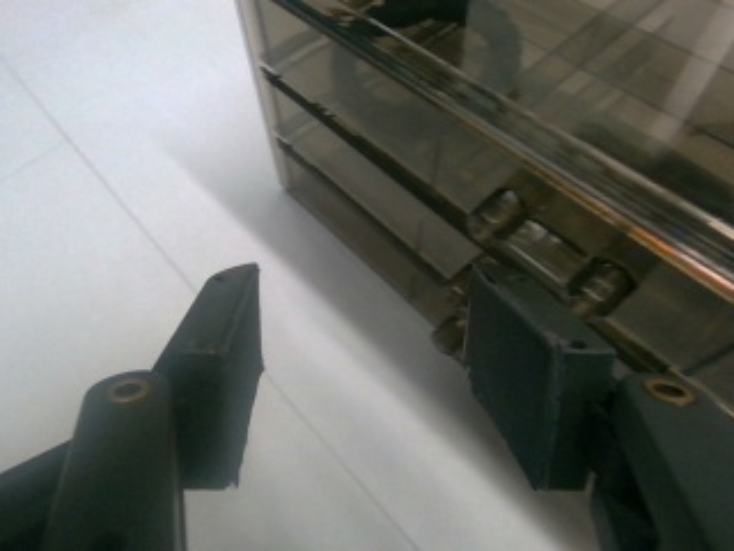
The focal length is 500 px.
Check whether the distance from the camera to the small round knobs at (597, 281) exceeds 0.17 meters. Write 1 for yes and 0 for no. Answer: 0
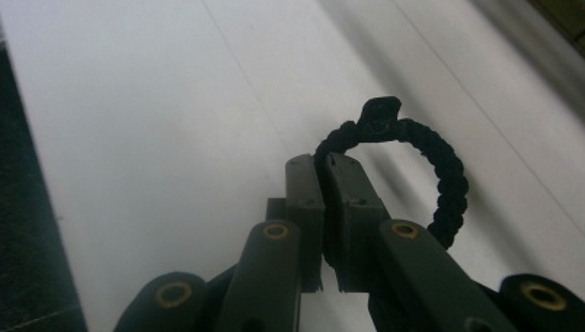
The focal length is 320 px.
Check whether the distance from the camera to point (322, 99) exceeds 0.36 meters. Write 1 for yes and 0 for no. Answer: 0
